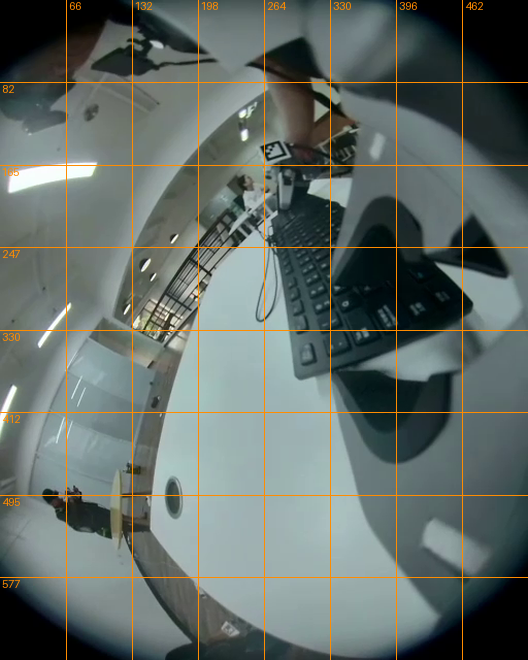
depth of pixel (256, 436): 0.12 meters.
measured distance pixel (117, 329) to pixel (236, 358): 5.53 meters.
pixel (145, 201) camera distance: 1.96 meters.
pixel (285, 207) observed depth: 0.32 meters.
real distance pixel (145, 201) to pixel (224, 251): 2.20 meters.
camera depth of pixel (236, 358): 0.21 meters.
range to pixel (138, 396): 3.24 meters.
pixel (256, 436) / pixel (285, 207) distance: 0.45 meters.
